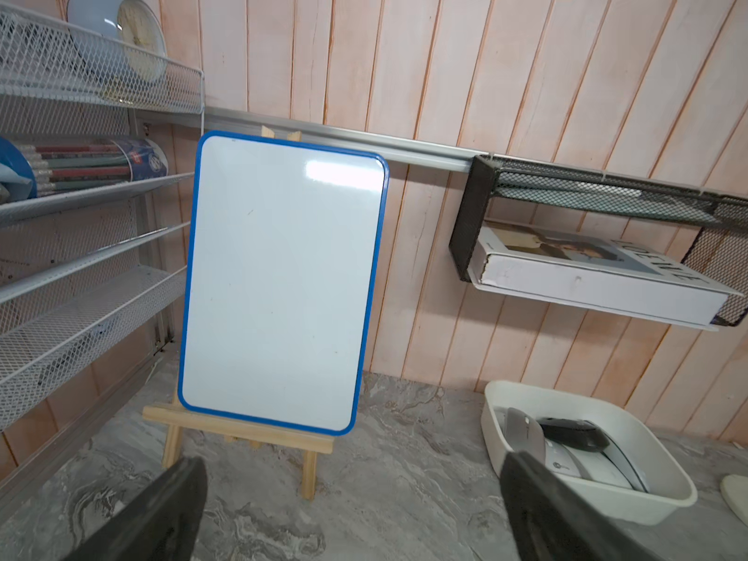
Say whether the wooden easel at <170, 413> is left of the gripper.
Yes.
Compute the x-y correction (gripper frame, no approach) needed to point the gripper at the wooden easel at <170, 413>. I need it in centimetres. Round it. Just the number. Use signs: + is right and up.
(-21, -19)
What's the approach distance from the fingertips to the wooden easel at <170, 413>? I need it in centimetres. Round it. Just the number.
20
